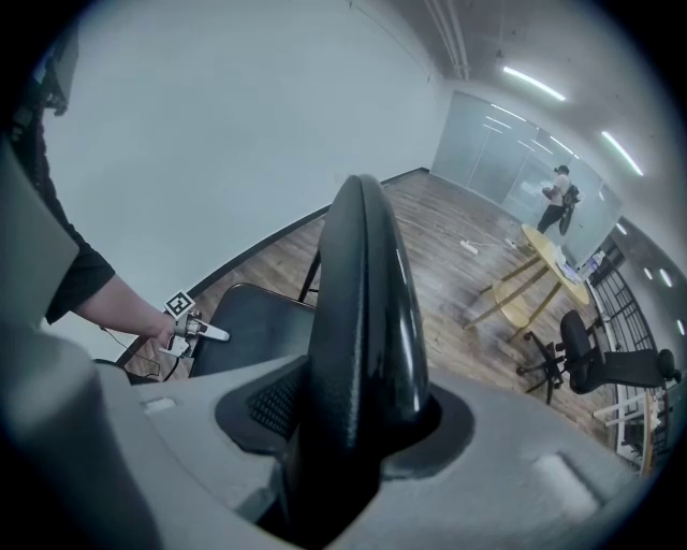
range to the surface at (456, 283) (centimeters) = 121
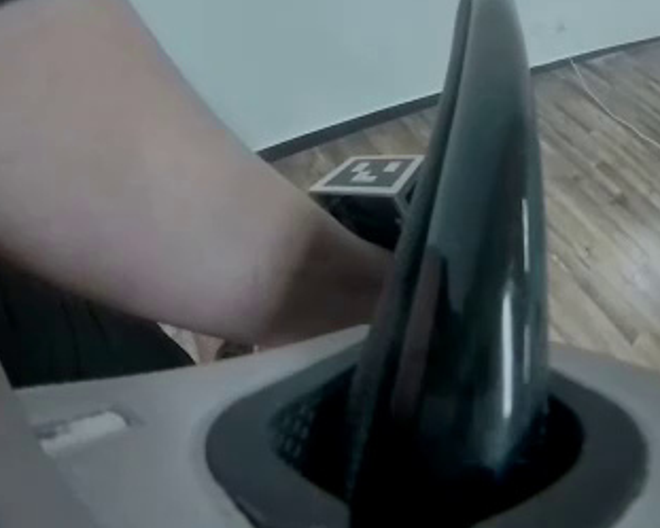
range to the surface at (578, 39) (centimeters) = 118
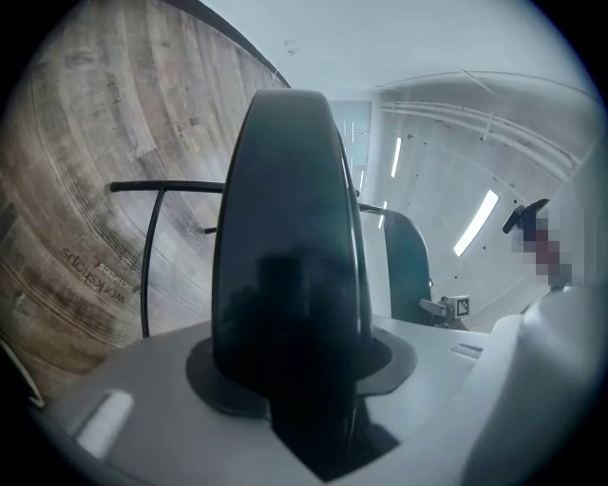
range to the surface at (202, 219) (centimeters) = 50
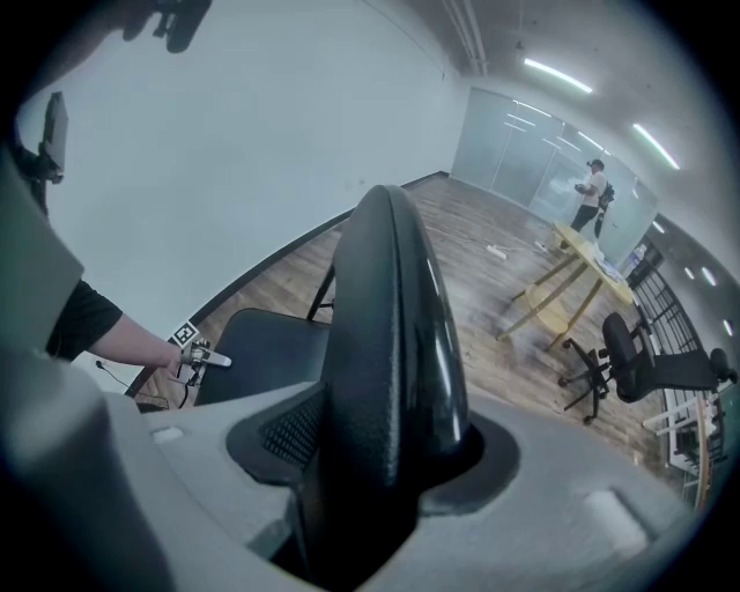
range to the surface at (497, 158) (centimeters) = 252
